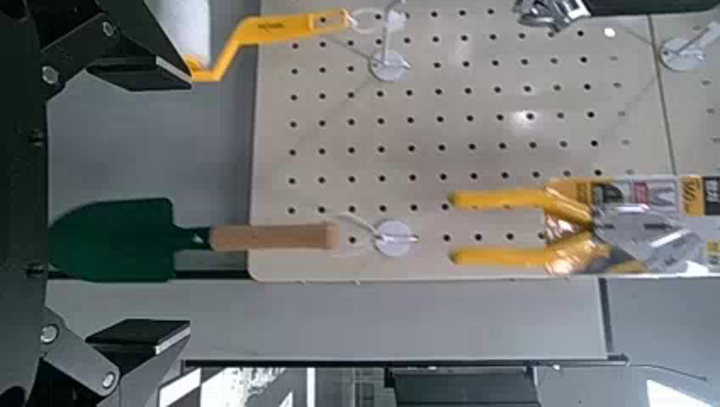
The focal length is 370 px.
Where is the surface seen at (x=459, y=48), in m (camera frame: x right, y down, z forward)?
(0.099, -0.160, 0.371)

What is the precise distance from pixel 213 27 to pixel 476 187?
0.349m

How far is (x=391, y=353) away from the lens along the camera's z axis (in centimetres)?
34.3

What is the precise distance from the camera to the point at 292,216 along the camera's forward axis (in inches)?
13.79

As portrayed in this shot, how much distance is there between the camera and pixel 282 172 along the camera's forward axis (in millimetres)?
358

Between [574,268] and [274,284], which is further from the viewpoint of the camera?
[274,284]

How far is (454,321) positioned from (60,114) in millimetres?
484

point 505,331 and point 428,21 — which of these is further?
point 428,21

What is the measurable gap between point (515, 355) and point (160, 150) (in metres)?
0.419

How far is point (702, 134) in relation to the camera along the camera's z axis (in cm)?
34.3

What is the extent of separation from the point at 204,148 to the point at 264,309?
0.184m

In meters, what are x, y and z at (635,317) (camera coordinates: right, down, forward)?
(0.292, 0.120, 0.387)

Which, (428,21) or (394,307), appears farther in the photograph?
(428,21)

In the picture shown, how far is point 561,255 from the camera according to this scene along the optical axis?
256 mm

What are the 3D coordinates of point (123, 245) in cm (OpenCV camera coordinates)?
(-17.0, 2.8, 26.0)

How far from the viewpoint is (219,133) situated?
1.306 ft

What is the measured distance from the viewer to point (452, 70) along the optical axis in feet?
1.204

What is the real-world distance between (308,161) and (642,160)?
316mm

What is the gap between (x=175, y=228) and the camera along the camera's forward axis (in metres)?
0.260

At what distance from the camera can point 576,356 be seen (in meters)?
0.341

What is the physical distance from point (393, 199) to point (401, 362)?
0.153 m
